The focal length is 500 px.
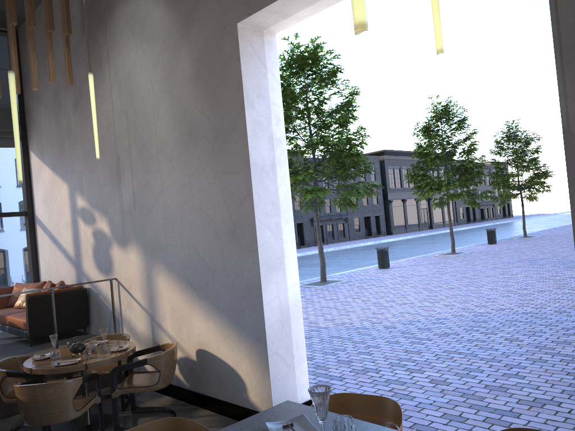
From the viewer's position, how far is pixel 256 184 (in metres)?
4.67

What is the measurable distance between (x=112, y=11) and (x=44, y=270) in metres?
4.77

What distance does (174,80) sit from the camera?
17.9 feet

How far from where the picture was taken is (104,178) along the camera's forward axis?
6.88 metres

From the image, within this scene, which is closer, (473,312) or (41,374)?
(41,374)

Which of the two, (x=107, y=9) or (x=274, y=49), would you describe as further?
(x=107, y=9)

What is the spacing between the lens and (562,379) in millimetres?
5395

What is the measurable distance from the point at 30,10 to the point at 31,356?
14.5 feet

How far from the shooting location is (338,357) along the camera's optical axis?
7064 mm

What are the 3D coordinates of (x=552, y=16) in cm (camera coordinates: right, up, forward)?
(145, 109, 273)

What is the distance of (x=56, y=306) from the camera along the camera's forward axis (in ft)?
23.2

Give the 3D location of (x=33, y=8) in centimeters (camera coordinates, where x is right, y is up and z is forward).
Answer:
(-334, 273, 655)

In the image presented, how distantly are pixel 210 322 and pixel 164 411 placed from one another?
3.72ft

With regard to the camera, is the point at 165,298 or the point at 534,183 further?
the point at 534,183

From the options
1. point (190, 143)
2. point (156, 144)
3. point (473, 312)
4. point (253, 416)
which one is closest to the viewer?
point (253, 416)

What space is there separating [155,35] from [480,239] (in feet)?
92.5

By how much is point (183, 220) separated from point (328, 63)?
10.8 metres

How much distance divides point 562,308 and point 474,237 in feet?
83.0

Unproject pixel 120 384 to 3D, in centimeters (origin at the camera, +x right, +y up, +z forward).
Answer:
(-171, -173, 511)

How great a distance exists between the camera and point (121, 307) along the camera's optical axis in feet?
22.0

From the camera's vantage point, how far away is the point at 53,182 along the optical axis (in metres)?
8.27

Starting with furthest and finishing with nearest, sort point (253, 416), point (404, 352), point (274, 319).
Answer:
1. point (404, 352)
2. point (274, 319)
3. point (253, 416)

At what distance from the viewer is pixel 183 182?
17.9 feet
